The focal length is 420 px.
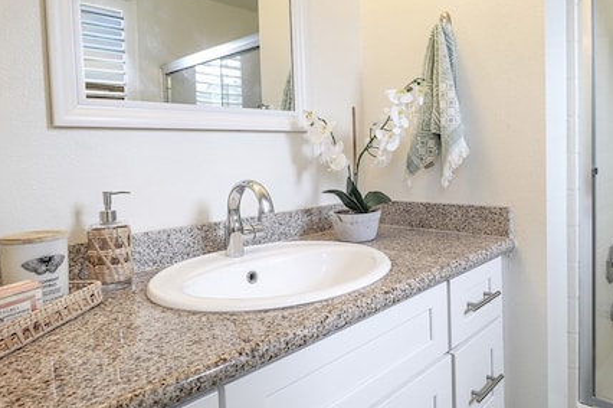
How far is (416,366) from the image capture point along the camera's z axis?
0.80 metres

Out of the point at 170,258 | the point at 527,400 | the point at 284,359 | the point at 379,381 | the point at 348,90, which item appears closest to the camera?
the point at 284,359

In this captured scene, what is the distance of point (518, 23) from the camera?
1.02 meters

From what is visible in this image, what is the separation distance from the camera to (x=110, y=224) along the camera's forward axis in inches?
30.8

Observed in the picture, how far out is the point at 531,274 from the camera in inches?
42.3

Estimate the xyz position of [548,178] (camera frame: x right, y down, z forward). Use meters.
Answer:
(0.63, -0.07, 1.03)

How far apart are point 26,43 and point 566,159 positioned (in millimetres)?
1248

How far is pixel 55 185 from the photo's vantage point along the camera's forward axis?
774mm

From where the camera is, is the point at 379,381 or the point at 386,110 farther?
the point at 386,110

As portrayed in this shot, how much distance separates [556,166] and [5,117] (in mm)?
1201

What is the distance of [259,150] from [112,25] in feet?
1.65

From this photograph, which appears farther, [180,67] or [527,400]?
[527,400]

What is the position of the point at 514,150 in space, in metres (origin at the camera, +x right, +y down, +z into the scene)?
(0.56, -0.14, 1.07)

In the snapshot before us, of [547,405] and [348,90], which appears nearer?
[547,405]

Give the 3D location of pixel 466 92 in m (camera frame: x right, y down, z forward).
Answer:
(0.46, -0.32, 1.14)

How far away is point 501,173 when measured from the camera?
1096 mm

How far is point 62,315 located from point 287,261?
0.46 meters

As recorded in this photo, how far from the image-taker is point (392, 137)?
1.14 metres

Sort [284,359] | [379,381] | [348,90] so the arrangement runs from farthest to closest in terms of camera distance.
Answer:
1. [348,90]
2. [379,381]
3. [284,359]

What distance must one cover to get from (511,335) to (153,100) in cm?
106

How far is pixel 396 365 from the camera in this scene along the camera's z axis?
754 mm

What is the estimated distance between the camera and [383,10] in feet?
4.17

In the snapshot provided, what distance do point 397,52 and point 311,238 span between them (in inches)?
24.9
